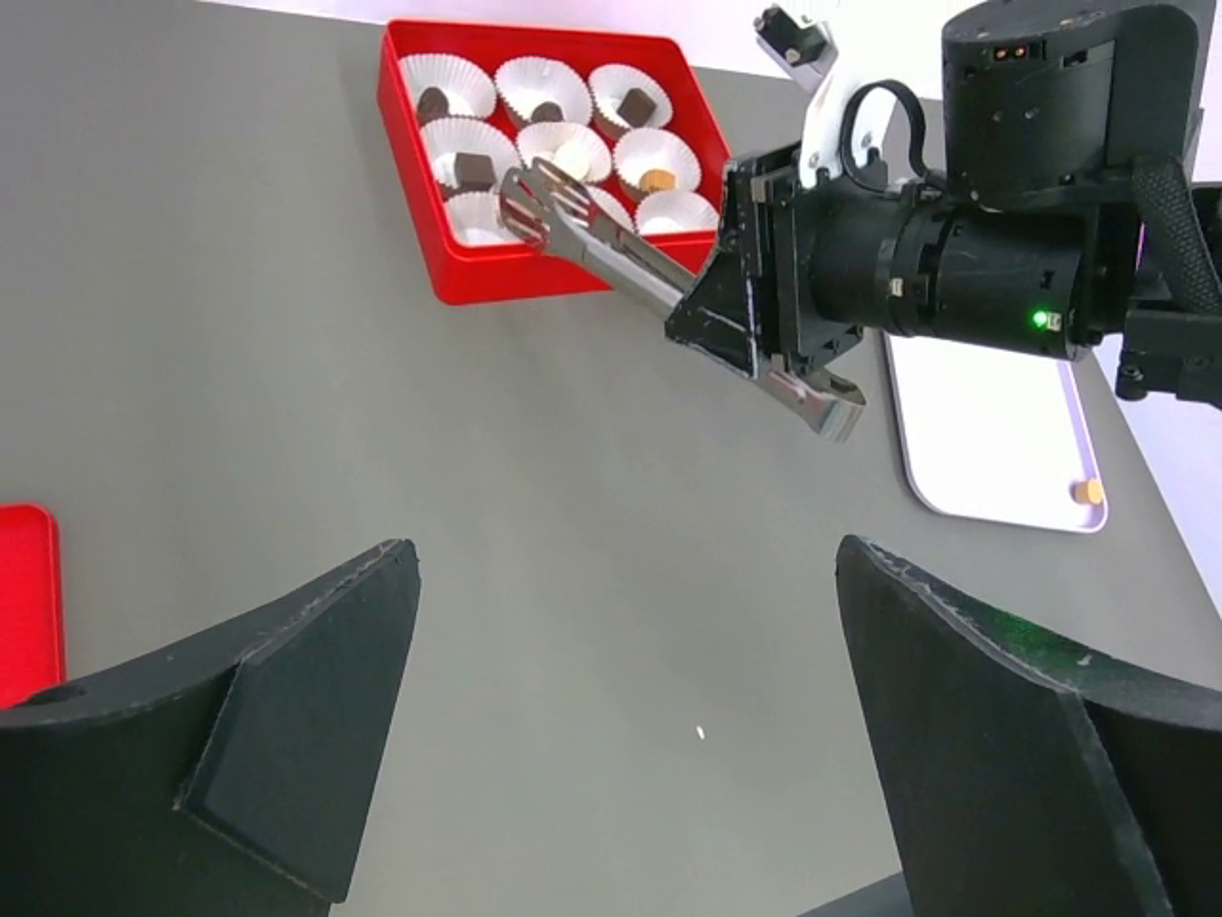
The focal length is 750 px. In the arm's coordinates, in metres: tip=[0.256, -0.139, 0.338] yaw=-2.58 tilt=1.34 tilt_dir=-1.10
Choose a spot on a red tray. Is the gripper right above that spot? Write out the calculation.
Red tray: at (442, 266)
Going straight down, the gripper lands at: (426, 726)
Gap right in the picture ≈ -0.029 m (as if seen from straight overhead; perspective puts the point's pixel right of the landing spot)
Gap up in the picture ≈ 0.285 m
Picture right, in the arm's axes = (cos(yaw), sin(yaw)) = (cos(-2.58), sin(-2.58)) = (-0.846, -0.533)
Picture up, in the arm's axes = (-sin(yaw), cos(yaw)) = (0.533, -0.846)
Move = gap right × picture right + gap up × picture up = -0.029 × (-0.846, -0.533) + 0.285 × (0.533, -0.846) = (0.176, -0.226) m
Target = tip + move = (0.256, -0.139) + (0.176, -0.226) = (0.432, -0.365) m
Length of the move = √(0.176² + (-0.226)²) = 0.286 m
Lined up (within 0.02 m)? 0.286 ≥ 0.02, so no
